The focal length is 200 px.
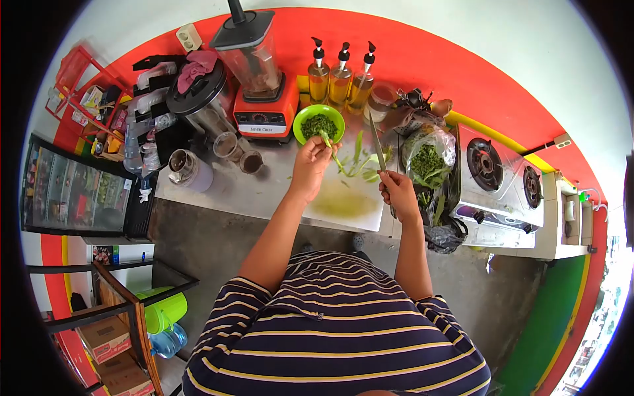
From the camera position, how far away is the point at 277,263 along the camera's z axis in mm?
382

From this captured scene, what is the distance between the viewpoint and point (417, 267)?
412mm

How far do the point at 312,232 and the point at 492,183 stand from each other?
1119 millimetres

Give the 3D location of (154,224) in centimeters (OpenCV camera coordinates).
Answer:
(-156.2, 21.4, 129.3)

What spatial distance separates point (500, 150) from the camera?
64.3 centimetres

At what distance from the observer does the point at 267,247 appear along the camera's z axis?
38.0 centimetres

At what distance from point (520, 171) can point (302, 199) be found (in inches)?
38.58

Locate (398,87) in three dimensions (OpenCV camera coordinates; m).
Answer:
(0.233, -0.384, 0.581)

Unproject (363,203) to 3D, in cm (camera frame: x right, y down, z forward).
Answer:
(11.5, 1.1, 67.8)

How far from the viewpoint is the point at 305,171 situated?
40.2cm

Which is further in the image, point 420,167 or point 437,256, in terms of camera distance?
point 437,256

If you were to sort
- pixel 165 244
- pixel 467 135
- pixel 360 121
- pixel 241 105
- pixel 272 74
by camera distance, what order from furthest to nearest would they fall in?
1. pixel 165 244
2. pixel 360 121
3. pixel 467 135
4. pixel 241 105
5. pixel 272 74

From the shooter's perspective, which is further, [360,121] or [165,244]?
[165,244]

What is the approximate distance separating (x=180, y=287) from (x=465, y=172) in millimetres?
1872

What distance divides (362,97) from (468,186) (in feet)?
1.597

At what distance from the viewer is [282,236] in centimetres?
39.4

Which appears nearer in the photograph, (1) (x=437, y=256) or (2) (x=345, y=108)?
(2) (x=345, y=108)

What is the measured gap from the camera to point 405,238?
450mm

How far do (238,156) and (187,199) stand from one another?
11.04 inches

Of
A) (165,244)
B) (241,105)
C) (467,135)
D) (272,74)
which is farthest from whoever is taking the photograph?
(165,244)

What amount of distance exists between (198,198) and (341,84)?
0.650m

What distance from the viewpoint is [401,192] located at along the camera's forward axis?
0.456 metres

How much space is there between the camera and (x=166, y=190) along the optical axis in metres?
0.630
